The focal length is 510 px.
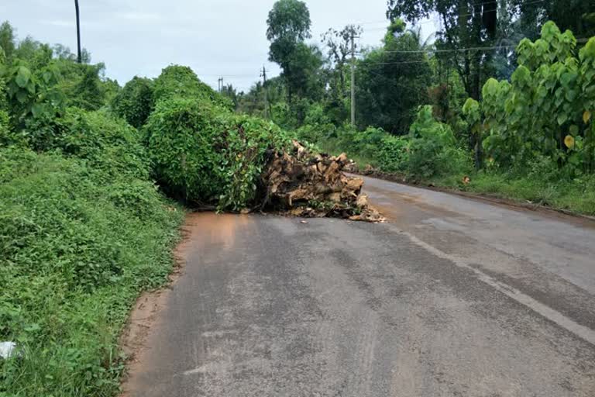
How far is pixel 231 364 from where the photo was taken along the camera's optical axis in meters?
3.86

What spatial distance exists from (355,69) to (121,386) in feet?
102

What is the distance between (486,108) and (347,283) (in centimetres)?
1156

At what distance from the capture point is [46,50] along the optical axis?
91.9 ft

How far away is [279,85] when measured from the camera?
58469 mm

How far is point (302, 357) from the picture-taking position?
13.0 feet

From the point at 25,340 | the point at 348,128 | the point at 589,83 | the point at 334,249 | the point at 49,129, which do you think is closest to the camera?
the point at 25,340

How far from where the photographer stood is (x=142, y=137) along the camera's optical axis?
12.1m

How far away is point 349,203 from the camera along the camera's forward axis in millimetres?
11328

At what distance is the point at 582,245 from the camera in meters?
7.76

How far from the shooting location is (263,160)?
11664 mm

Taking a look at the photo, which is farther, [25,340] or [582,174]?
[582,174]

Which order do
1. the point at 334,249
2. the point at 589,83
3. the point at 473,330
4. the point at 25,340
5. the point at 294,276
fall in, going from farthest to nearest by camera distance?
the point at 589,83, the point at 334,249, the point at 294,276, the point at 473,330, the point at 25,340

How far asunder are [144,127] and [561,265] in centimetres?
949

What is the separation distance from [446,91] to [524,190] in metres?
13.5

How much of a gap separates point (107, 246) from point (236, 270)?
1.58 meters

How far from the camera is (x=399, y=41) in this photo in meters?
29.2

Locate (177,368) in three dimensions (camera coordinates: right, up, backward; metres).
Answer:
(-0.89, -1.27, -3.83)

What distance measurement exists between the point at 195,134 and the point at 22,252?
681 centimetres

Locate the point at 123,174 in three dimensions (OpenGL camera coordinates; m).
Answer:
(-3.27, 0.46, -9.66)

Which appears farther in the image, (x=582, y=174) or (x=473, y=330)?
(x=582, y=174)

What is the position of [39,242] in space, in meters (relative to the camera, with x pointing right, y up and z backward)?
(-2.63, -0.45, -5.24)

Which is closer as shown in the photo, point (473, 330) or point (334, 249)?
point (473, 330)
